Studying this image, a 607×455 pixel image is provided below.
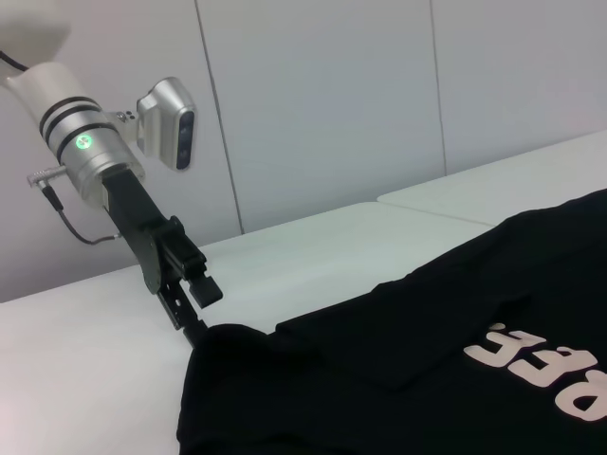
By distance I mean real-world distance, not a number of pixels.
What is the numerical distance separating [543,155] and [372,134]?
329mm

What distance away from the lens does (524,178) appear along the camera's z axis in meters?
0.900

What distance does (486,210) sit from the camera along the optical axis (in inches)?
30.04

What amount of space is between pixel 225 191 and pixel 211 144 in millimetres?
76

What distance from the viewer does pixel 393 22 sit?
938 mm

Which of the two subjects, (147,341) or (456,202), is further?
(456,202)

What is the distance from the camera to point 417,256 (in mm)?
632

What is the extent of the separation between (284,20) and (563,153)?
55.1 centimetres

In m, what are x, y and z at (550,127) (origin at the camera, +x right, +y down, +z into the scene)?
(0.465, -0.195, 1.118)

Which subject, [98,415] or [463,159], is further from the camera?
[463,159]

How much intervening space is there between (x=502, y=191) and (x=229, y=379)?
56.5 centimetres

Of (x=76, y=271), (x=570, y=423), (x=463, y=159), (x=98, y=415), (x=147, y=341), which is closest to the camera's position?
(x=570, y=423)

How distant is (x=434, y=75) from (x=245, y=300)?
597 millimetres

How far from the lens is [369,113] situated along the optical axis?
0.957 m

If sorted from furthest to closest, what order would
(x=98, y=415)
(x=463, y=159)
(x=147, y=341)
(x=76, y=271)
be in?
1. (x=463, y=159)
2. (x=76, y=271)
3. (x=147, y=341)
4. (x=98, y=415)

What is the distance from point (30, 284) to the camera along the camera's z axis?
2.636 feet

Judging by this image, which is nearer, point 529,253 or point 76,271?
point 529,253

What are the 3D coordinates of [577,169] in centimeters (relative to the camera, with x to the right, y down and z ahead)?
(41.5, -9.2, 90.0)

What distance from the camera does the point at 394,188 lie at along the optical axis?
39.67 inches

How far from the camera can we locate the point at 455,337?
1.411 feet

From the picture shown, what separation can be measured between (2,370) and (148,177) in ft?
1.243

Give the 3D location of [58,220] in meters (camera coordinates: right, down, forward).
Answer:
(-0.347, -0.012, 0.800)

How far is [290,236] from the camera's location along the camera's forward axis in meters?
0.795
